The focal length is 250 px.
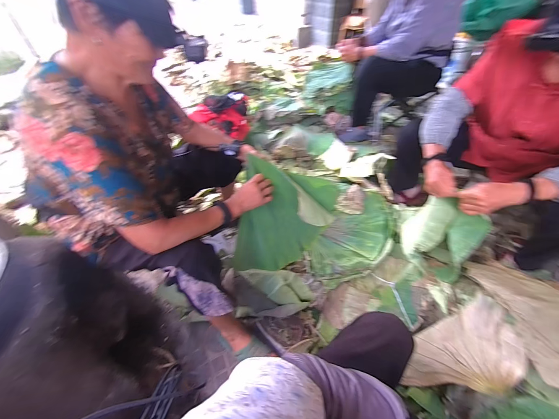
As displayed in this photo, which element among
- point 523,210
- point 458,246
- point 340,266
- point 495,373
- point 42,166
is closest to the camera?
point 42,166

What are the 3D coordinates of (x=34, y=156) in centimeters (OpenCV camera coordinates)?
(-46.4, -10.1, 46.6)

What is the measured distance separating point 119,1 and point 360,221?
950mm

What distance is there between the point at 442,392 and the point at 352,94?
54.42 inches

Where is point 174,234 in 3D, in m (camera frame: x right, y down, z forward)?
(-0.239, 0.057, 0.559)

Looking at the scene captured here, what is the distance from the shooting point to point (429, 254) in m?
0.917

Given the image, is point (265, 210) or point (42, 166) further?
point (265, 210)

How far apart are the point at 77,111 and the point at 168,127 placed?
0.325m

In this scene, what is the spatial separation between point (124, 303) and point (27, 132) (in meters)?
0.503

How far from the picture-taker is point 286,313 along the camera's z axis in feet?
2.542

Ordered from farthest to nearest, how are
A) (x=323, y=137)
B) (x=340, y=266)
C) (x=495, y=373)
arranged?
(x=323, y=137) > (x=340, y=266) > (x=495, y=373)

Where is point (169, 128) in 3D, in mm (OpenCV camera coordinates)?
(-332, -244, 744)

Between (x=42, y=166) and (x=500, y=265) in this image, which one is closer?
(x=42, y=166)

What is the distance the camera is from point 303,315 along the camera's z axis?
34.49 inches

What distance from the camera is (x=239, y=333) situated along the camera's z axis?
0.795 metres

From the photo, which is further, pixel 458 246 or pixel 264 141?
pixel 264 141

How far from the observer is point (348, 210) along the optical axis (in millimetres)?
1052

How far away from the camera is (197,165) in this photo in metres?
0.916

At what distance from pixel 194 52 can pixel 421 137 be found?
2.563 ft

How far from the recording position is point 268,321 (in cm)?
87.2

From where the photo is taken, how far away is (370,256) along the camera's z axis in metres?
0.930

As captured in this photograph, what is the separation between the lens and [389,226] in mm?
1001

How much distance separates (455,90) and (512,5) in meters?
1.132
